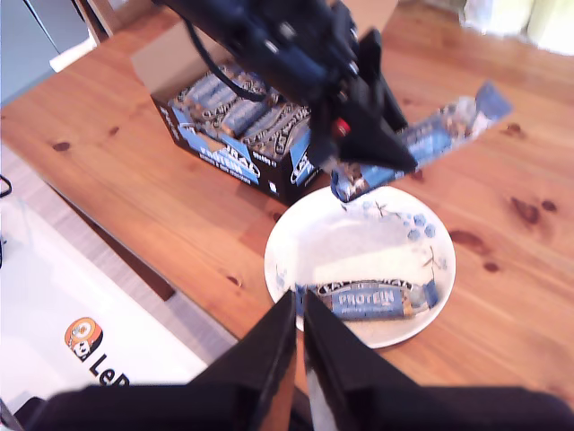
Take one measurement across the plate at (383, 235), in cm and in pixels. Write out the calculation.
Physical size ≈ 19.2 cm
Edges: (280, 219), (447, 298)
Size in the image = √((447 − 280)² + (298 − 219)²) = 185 px
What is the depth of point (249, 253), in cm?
48.5
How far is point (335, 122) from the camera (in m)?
0.251
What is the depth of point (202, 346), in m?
1.198
